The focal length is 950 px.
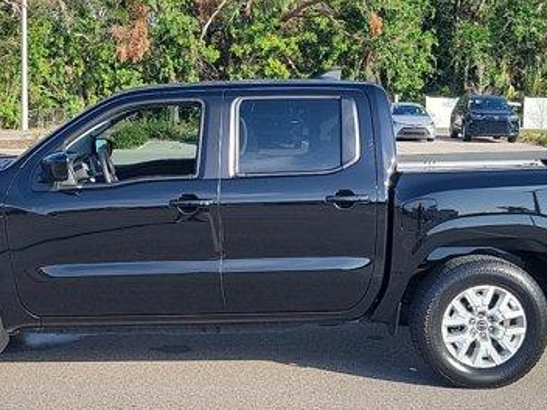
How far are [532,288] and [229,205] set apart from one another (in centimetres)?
194

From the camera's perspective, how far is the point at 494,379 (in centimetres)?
593

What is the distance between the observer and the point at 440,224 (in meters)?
5.92

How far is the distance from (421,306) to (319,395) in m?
0.84

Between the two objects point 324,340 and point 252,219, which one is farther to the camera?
point 324,340

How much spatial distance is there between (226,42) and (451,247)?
39.9 metres

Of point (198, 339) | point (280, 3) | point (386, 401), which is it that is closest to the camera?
point (386, 401)

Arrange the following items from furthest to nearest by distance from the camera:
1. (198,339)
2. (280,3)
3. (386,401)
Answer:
(280,3) → (198,339) → (386,401)

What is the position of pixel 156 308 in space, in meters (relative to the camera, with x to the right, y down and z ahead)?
(-0.73, 0.64, 5.87)

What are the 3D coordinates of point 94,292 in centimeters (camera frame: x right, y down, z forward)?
(-111, 54, 580)

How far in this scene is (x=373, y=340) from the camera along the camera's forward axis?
23.3 ft

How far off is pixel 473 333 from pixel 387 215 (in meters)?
0.91

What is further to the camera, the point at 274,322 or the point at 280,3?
the point at 280,3

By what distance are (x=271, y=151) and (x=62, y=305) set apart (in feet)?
5.29

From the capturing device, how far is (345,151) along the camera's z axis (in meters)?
5.97

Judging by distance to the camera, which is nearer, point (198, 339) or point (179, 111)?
point (179, 111)

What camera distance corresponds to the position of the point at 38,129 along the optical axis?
4304cm

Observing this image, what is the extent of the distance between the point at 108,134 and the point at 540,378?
3.21 meters

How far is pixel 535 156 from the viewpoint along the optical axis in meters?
7.28

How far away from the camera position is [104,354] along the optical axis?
21.7 feet

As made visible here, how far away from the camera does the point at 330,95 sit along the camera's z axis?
6064mm

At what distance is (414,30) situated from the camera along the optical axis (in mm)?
47709

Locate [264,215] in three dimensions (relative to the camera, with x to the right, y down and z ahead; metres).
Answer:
(-0.05, 0.06, 5.82)
